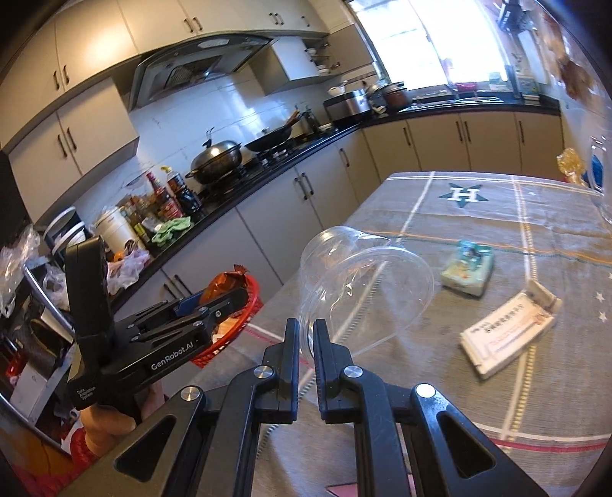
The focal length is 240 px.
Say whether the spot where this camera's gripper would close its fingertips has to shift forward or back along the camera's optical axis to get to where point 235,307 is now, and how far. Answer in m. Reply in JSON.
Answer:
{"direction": "forward", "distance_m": 0.067}

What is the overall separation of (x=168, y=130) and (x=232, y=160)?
1.715ft

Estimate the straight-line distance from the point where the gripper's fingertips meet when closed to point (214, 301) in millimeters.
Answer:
92

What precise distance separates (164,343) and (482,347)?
25.4 centimetres

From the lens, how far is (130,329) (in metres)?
0.157

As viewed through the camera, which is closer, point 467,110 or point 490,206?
point 490,206

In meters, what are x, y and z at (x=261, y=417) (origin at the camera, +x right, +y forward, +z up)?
(-0.013, 0.065, -0.050)

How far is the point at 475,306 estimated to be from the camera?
202 mm

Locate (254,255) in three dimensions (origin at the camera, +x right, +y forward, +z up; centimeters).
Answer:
(-21.1, 102.2, 3.9)

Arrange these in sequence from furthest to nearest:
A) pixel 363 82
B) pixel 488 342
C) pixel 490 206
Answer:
pixel 363 82 → pixel 490 206 → pixel 488 342

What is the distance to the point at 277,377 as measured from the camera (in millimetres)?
76

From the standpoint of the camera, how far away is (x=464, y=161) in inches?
43.36

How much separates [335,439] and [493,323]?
18.3 cm

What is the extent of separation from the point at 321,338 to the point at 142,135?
149.1cm

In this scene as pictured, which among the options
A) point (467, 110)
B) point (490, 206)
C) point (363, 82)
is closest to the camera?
point (490, 206)

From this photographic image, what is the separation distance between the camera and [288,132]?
4.085ft

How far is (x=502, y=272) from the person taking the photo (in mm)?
210

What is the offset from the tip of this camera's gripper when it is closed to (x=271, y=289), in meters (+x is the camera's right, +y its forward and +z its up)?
(-0.149, 0.983, -0.083)

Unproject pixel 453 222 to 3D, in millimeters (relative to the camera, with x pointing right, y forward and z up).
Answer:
(246, 321, 68)

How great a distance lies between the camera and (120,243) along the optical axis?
80.6cm

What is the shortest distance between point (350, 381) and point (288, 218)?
3.585 ft

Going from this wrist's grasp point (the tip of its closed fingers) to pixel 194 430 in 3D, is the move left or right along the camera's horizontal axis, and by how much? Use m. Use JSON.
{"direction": "left", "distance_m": 0.033}

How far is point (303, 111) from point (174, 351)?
2.142 m

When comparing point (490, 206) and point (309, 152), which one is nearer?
point (490, 206)

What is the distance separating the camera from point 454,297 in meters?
0.225

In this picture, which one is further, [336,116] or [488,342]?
[336,116]

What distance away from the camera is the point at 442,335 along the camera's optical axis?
199mm
